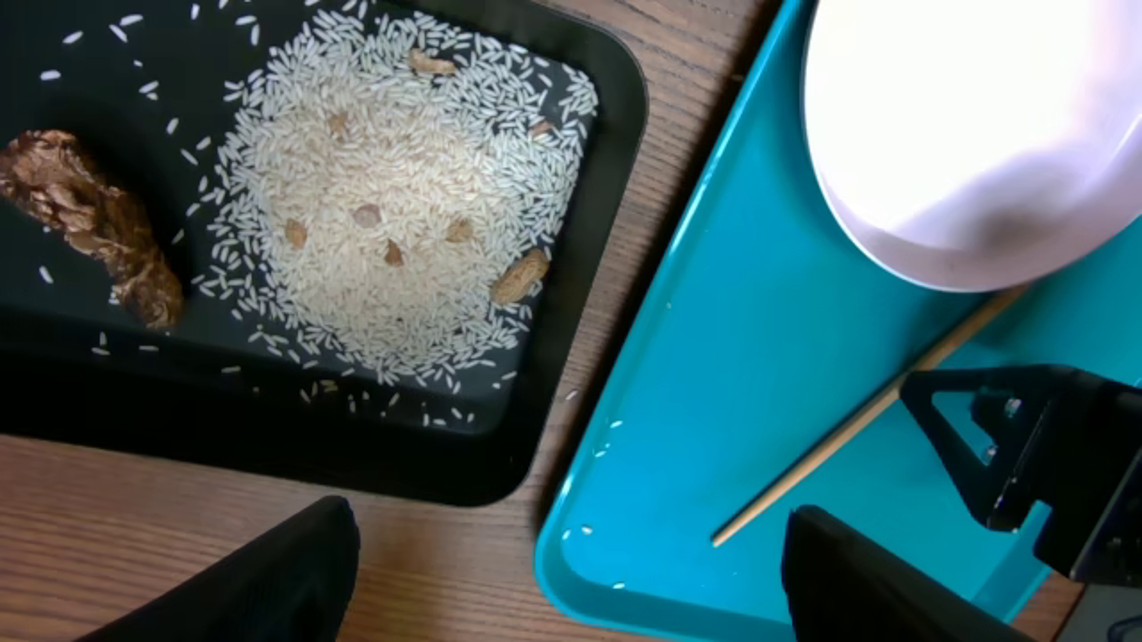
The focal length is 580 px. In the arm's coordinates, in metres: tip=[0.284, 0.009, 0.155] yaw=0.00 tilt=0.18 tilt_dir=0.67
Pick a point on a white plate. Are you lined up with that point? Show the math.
White plate: at (976, 143)
Spot straight below the gripper: (516, 276)
Offset right in the picture ≈ 0.200 m
Offset up in the picture ≈ 0.055 m
Picture right, in the arm's axes = (cos(yaw), sin(yaw)) = (cos(0.00), sin(0.00)) = (1.000, 0.000)
Picture up, in the arm's axes = (-sin(yaw), cos(yaw)) = (0.000, 1.000)
Move = offset right × picture right + offset up × picture up = 0.200 × (1.000, 0.000) + 0.055 × (0.000, 1.000) = (0.200, 0.055) m
Goal = tip + move = (0.284, 0.009) + (0.200, 0.055) = (0.484, 0.064) m
Length of the move = √(0.200² + 0.055²) = 0.207 m
Lined up (within 0.02 m)? 0.207 ≥ 0.02, so no
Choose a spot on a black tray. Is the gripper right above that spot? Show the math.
Black tray: at (132, 402)
Spot straight below the gripper: (516, 276)
Offset right in the picture ≈ -0.157 m
Offset up in the picture ≈ -0.047 m
Picture right, in the arm's axes = (cos(yaw), sin(yaw)) = (cos(0.00), sin(0.00)) = (1.000, 0.000)
Picture up, in the arm's axes = (-sin(yaw), cos(yaw)) = (0.000, 1.000)
Move = offset right × picture right + offset up × picture up = -0.157 × (1.000, 0.000) + (-0.047) × (0.000, 1.000) = (-0.157, -0.047) m
Goal = tip + move = (0.284, 0.009) + (-0.157, -0.047) = (0.127, -0.038) m
Length of the move = √((-0.157)² + (-0.047)²) = 0.164 m
Lined up (within 0.02 m)? 0.164 ≥ 0.02, so no
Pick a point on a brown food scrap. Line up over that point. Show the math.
Brown food scrap: at (57, 186)
Spot straight below the gripper: (516, 276)
Offset right in the picture ≈ -0.151 m
Offset up in the picture ≈ 0.041 m
Picture right, in the arm's axes = (cos(yaw), sin(yaw)) = (cos(0.00), sin(0.00)) = (1.000, 0.000)
Picture up, in the arm's axes = (-sin(yaw), cos(yaw)) = (0.000, 1.000)
Move = offset right × picture right + offset up × picture up = -0.151 × (1.000, 0.000) + 0.041 × (0.000, 1.000) = (-0.151, 0.041) m
Goal = tip + move = (0.284, 0.009) + (-0.151, 0.041) = (0.133, 0.050) m
Length of the move = √((-0.151)² + 0.041²) = 0.156 m
Lined up before the move (within 0.02 m)? 0.156 ≥ 0.02, so no
